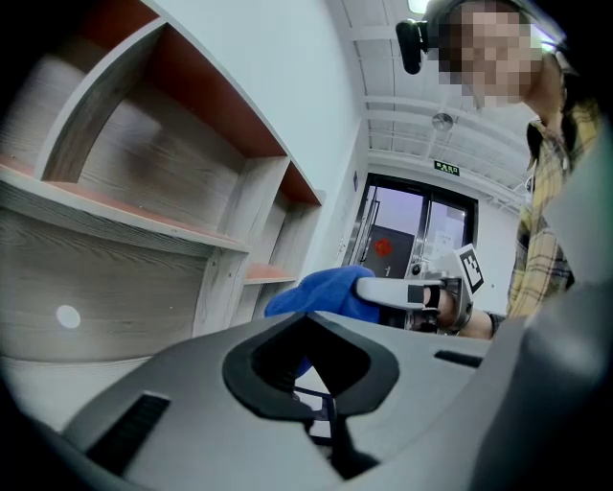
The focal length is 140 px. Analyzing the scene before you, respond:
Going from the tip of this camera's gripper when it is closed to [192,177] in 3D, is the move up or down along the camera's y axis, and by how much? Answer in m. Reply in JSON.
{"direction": "up", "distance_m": 0.179}

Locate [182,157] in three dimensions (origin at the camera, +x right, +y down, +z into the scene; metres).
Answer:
(-0.219, -0.154, 0.190)

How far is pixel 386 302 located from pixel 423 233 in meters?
1.80

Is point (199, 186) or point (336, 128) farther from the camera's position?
point (336, 128)

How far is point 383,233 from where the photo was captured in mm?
1861

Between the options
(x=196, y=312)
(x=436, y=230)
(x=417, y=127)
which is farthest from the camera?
(x=436, y=230)

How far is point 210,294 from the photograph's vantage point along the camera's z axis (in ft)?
0.90

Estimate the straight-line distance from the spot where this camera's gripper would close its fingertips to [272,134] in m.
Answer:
0.27

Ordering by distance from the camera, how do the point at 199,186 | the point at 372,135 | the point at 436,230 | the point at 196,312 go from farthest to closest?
the point at 436,230 > the point at 372,135 > the point at 196,312 > the point at 199,186

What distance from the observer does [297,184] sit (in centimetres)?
38.3

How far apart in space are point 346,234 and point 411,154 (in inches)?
40.43

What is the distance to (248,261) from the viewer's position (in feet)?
0.83

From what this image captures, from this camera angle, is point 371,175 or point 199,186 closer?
point 199,186

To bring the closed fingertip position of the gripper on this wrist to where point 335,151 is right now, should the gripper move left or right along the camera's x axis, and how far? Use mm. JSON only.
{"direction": "right", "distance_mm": 146}

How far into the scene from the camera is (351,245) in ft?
5.30

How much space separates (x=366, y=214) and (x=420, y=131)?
1.05 metres

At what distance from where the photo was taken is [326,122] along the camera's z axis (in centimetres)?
48.7

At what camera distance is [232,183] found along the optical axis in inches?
11.79

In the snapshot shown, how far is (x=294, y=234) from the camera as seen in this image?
499 millimetres

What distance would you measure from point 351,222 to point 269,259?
1.14 metres

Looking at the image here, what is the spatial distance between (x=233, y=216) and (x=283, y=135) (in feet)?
0.86

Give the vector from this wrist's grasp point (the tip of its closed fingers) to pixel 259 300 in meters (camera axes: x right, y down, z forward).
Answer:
(-0.186, 0.167, 0.415)

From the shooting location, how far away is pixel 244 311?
46.4cm

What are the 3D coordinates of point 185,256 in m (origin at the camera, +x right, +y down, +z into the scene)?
(-0.245, 0.026, 0.247)

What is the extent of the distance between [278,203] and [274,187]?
22.2 cm

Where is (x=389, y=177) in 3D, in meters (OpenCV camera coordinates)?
(0.995, -0.779, 1.487)

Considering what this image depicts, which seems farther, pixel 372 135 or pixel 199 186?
pixel 372 135
